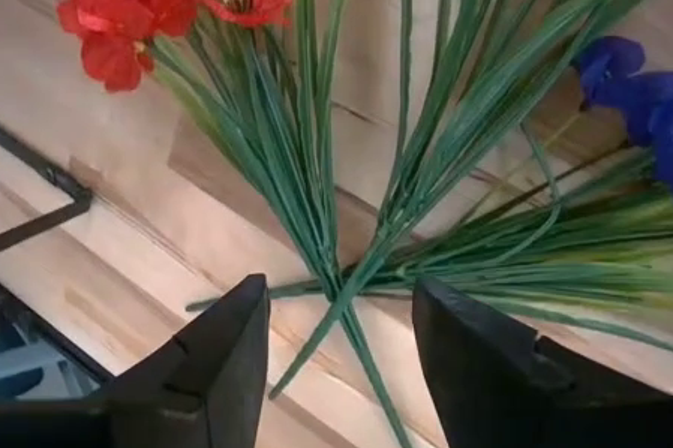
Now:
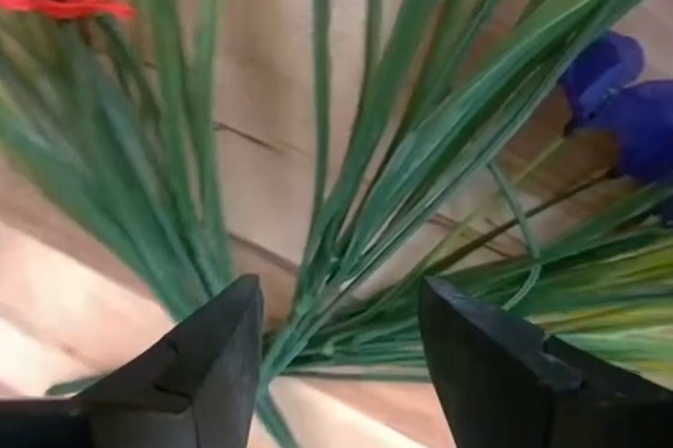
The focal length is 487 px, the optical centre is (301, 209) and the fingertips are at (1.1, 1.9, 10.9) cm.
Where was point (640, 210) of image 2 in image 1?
[635, 170]
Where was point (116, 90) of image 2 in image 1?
[269, 76]
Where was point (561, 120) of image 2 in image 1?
[577, 101]
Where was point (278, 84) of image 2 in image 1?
[376, 75]
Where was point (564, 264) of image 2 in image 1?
[577, 212]
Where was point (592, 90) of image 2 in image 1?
[588, 77]
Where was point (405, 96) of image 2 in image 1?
[462, 85]
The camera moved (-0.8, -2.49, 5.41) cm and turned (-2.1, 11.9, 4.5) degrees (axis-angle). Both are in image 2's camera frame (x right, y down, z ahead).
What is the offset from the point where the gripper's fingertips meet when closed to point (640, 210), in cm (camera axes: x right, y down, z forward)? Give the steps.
Same point in image 1: (635, 170)
Lens distortion: small
Without the rotation = (635, 170) rotated by (2.1, -11.9, -4.5) degrees = (500, 137)
Parallax in x = 500 − 640 = -140 px
Pixels from centre = 500 − 301 = 199 px
Depth = (focal length × move right − pixels from centre × move ahead) / parallax = (487 × (-0.8) − 199 × 5.41) / (-140) = (-389.6 − 1076.59) / (-140) = -1466.19 / (-140) = 10.5 cm
Right of the camera = (x − centre x) × depth / focal length = (640 − 301) × 10.5 / 487 = 7.3 cm
Down from the camera = (y − centre y) × depth / focal length = (210 − 209) × 10.5 / 487 = 0.0 cm
From the fingertips = (right, down, depth) − fingertips = (7.3, 0.0, 10.5) − (1.1, 1.9, 10.9) = (6.2, -1.9, -0.4) cm
If I closed now, would that point be between the fingertips? no
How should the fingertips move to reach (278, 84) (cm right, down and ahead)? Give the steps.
Same point in image 1: (376, 75)
Lens distortion: small
Without the rotation = (376, 75) rotated by (2.1, -11.9, -4.5) degrees = (263, 55)
Parallax in y = 55 − 84 = -29 px
Pixels from centre = 55 − 209 = -154 px
Depth = (focal length × move down − pixels from centre × move ahead) / parallax = (487 × (-2.49) − (-154) × 5.41) / (-29) = (-1212.63 − (-833.14)) / (-29) = -379.49 / (-29) = 13.1 cm
Right of the camera = (x − centre x) × depth / focal length = (278 − 301) × 13.1 / 487 = -0.6 cm
Down from the camera = (y − centre y) × depth / focal length = (84 − 209) × 13.1 / 487 = -3.4 cm
From the fingertips = (right, down, depth) − fingertips = (-0.6, -3.4, 13.1) − (1.1, 1.9, 10.9) = (-1.7, -5.3, 2.2) cm
If I closed now, would that point be between the fingertips? no
